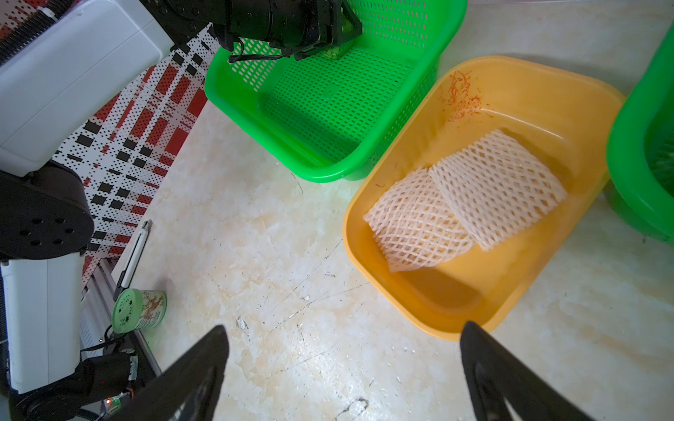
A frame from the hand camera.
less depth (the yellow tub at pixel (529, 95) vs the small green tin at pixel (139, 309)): The yellow tub.
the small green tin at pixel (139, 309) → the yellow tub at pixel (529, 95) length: 0.62 m.
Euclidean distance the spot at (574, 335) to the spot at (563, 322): 0.01 m.
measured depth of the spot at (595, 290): 0.21 m.
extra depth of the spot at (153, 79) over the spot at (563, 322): 0.35 m.
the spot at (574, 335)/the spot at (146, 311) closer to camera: The spot at (574, 335).
